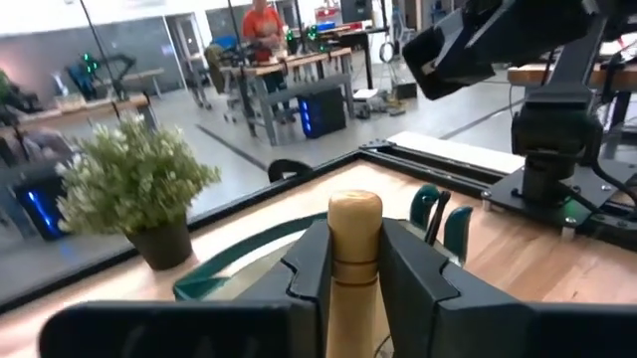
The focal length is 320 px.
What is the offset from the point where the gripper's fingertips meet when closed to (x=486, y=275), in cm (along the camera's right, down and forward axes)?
(18.1, 9.0, 26.0)

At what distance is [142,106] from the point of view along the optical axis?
253.9cm

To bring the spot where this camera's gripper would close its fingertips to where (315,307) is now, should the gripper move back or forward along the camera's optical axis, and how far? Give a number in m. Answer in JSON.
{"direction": "back", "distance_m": 0.052}

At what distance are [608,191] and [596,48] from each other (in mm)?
191

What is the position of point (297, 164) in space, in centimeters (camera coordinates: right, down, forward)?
(-4.9, -3.5, 66.9)

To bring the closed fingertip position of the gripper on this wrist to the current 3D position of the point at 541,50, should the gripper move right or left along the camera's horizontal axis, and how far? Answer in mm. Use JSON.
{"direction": "right", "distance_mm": 135}

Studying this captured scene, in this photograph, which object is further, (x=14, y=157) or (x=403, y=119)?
(x=403, y=119)

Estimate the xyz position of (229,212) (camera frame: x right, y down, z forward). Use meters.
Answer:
(-0.168, 0.057, 0.593)

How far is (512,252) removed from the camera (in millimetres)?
397

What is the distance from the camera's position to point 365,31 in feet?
11.260

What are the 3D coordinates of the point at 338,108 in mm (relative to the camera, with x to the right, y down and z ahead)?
(189, -753, 3340)

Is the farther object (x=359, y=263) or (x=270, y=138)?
(x=270, y=138)

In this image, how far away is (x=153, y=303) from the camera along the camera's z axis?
36 millimetres

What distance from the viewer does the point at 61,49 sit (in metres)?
3.773

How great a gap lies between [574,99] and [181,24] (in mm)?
5060

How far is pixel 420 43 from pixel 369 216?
25.0 cm

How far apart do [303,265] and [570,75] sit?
0.497m

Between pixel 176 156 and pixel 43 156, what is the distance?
274.0 cm

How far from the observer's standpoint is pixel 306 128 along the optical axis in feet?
10.888

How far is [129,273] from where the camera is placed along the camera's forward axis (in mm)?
485

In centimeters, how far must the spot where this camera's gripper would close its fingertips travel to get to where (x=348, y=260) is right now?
1.2

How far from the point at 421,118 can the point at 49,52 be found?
4.319m

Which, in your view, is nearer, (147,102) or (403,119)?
(147,102)

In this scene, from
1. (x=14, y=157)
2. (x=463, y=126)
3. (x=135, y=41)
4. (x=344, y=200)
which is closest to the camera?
(x=344, y=200)

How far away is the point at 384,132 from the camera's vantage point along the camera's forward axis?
317.8 cm

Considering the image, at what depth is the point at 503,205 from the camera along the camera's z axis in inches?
17.93

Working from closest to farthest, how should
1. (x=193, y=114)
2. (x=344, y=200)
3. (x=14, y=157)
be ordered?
(x=344, y=200)
(x=14, y=157)
(x=193, y=114)
